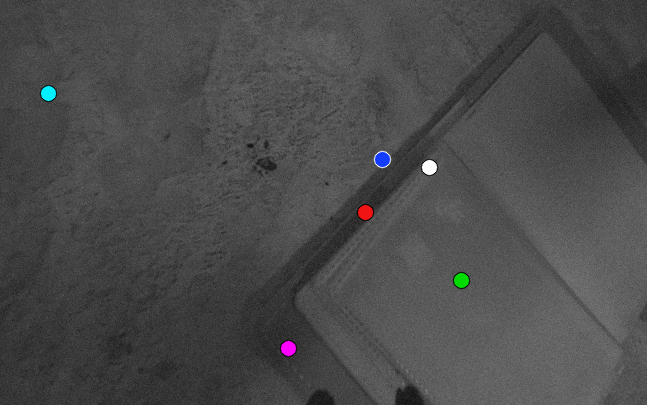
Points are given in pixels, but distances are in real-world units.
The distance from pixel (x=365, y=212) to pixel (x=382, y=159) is 1.9 cm.
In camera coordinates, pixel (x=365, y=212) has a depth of 14.1 cm.
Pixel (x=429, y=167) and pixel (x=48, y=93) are 11.2 cm apart.
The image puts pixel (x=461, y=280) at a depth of 14.0 cm.
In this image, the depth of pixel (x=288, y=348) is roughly 13.0 cm.
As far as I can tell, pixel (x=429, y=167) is 13.9 cm from the camera.
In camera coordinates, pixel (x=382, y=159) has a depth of 14.8 cm.
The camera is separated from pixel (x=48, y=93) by 12.7 cm.
